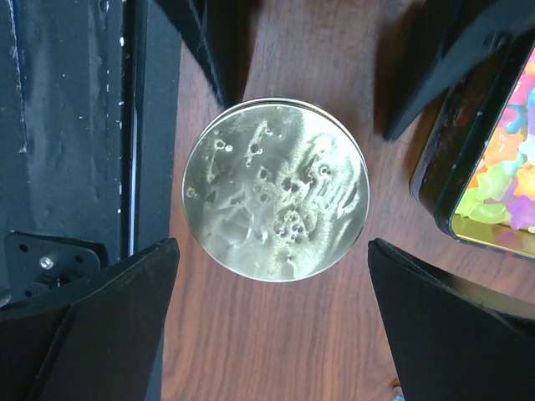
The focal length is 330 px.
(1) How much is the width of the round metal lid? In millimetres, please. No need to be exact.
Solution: 80 millimetres
